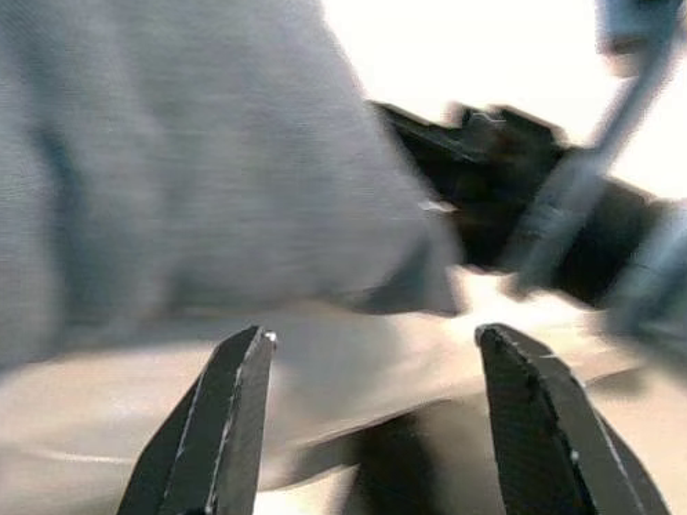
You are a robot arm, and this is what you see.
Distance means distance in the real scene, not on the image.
Q: Measure the point at (625, 510) to the point at (337, 260), straight line.
A: 0.127m.
Q: how far away is the point at (115, 351) from the point at (77, 280)
A: 0.046m.
Q: Distance of the point at (55, 195) from the lens?
A: 0.137m.
Q: distance camera the point at (77, 280)
A: 0.146m.
Q: From where the camera stands, is the point at (625, 510) or the point at (57, 485) closer?
A: The point at (625, 510).
Q: Distance of the point at (545, 475) relative to the point at (55, 195)?
A: 0.126m.
Q: Estimate the depth separation of the point at (115, 351) relative to the point at (545, 475).
A: 0.108m.
